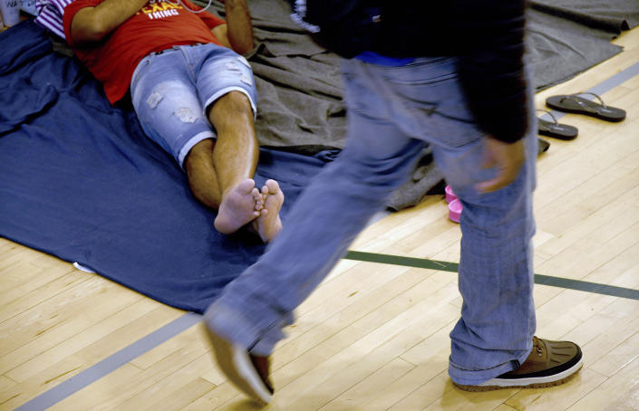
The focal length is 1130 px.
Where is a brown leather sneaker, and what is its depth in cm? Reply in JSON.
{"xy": [538, 367], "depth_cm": 249.5}
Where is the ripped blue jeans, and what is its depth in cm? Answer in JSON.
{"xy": [187, 92], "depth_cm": 348.3}
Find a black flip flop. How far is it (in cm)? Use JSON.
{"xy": [585, 107], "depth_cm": 372.6}
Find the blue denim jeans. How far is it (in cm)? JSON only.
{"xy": [367, 191], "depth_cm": 232.0}
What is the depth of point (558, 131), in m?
3.583
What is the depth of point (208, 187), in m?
3.226
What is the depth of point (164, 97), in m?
3.454
